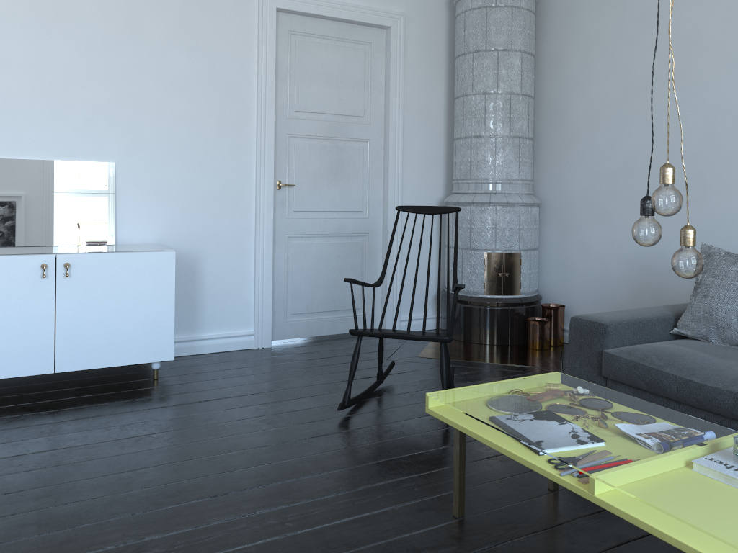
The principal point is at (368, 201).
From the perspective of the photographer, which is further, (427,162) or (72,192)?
(427,162)

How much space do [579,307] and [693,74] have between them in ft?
5.76

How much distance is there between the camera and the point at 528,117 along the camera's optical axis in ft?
15.5

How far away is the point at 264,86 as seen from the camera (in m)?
4.35

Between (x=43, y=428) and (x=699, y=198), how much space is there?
369 centimetres

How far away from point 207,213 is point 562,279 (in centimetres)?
260

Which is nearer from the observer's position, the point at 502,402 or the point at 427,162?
the point at 427,162

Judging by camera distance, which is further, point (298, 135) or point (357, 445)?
point (298, 135)

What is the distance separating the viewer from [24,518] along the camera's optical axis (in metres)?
2.04

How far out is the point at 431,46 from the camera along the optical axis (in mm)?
5044

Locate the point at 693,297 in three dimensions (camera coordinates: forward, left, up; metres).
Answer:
(3.08, -1.57, -0.47)

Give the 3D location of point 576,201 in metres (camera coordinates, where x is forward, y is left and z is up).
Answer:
(4.60, -1.50, -0.01)

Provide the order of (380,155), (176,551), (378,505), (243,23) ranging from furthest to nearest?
(380,155)
(243,23)
(378,505)
(176,551)

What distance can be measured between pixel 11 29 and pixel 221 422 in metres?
2.53

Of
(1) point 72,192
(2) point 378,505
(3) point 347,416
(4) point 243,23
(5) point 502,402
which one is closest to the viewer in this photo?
(2) point 378,505

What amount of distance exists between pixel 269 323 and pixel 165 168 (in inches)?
49.9

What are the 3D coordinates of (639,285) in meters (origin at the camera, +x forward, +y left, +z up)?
(4.13, -1.76, -0.55)

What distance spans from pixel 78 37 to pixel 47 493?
2.64 m

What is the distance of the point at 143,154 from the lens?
399 cm

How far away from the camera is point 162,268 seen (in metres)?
3.52

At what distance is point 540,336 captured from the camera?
4425mm

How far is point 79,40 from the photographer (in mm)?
3810

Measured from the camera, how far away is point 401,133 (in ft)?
16.0
